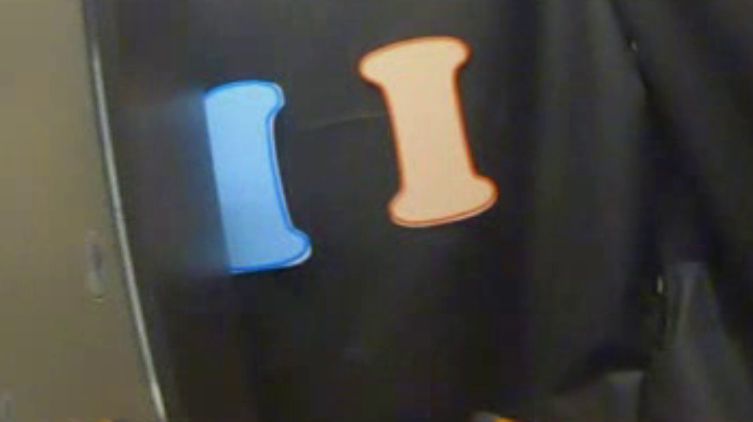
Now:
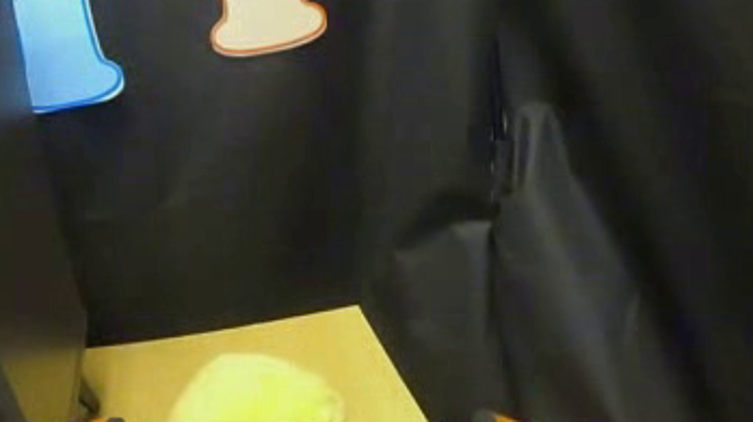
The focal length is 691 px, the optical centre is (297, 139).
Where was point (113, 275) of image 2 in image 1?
[293, 414]
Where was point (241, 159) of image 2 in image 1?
[416, 314]
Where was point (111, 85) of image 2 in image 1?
[300, 251]
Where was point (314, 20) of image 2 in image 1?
[485, 193]
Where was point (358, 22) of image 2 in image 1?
[524, 193]
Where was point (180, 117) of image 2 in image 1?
[360, 277]
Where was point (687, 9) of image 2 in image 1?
out of view
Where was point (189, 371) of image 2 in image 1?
out of view
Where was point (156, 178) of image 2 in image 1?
[337, 330]
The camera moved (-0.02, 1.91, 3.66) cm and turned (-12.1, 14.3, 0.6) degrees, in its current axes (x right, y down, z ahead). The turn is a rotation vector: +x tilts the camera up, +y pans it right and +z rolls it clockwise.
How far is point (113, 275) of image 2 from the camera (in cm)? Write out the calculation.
In image 1: (293, 414)
Lens distortion: too large to triangulate
Depth by eye: about 37.3 cm
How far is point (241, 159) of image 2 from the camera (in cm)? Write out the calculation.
In image 1: (416, 314)
Lens distortion: too large to triangulate
Depth by eye: about 37.9 cm
